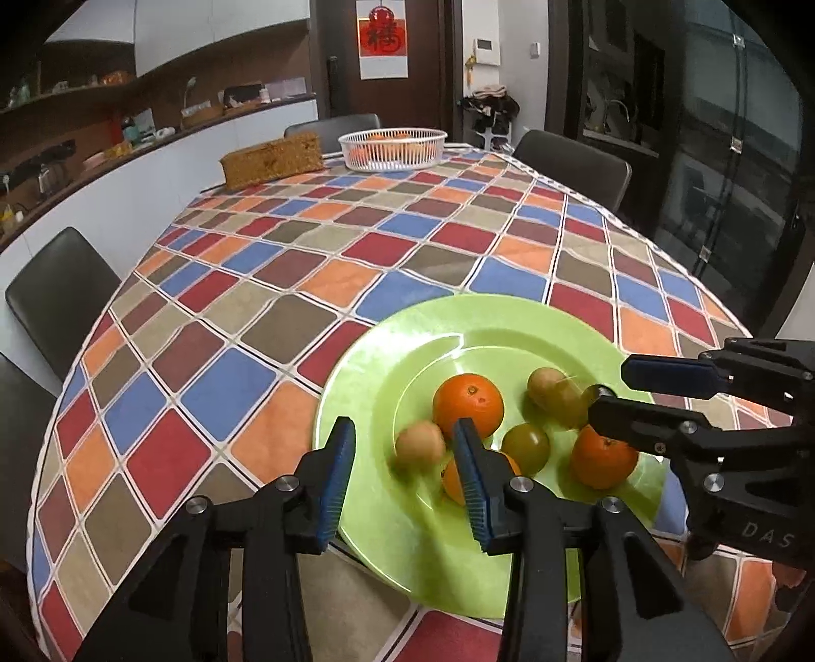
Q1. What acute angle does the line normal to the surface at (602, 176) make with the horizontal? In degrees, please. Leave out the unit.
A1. 26

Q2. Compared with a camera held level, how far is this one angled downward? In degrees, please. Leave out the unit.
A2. 43

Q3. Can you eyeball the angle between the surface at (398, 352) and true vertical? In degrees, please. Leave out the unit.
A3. 73

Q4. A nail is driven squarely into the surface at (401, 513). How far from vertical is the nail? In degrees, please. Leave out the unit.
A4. 21

